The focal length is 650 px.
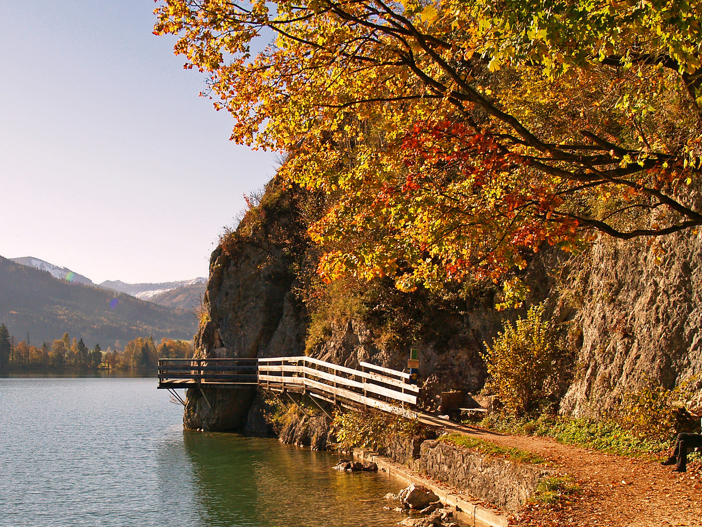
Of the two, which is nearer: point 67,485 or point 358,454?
point 67,485

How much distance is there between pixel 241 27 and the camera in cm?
876

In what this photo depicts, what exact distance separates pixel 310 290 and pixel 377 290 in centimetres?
617

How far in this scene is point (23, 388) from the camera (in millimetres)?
68579

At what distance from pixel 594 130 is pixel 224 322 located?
20.2 meters

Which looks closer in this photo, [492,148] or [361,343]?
[492,148]

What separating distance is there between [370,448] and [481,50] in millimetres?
13563

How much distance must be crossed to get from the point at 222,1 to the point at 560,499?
27.0ft

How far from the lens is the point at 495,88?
17.3 meters

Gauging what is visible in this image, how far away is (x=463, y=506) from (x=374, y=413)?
6266mm

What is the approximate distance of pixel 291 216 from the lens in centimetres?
3125

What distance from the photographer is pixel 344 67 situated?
992 centimetres

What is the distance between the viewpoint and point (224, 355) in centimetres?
3039

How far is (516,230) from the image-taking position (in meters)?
10.0

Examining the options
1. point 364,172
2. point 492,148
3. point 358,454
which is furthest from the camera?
point 358,454

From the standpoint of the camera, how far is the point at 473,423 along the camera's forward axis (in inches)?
651

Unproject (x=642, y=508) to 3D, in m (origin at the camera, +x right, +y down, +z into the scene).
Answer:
(3.74, 3.15, 8.65)

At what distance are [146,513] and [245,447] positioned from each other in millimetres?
9686

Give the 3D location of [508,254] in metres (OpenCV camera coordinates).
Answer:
(2.45, -0.13, 10.36)

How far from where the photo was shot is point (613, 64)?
964cm

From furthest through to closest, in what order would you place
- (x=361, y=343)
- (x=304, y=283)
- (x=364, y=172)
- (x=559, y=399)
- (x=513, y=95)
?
(x=304, y=283) → (x=361, y=343) → (x=559, y=399) → (x=513, y=95) → (x=364, y=172)

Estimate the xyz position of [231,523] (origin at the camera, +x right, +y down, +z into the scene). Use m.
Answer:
(-2.31, 5.03, 12.54)

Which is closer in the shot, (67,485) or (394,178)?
(394,178)
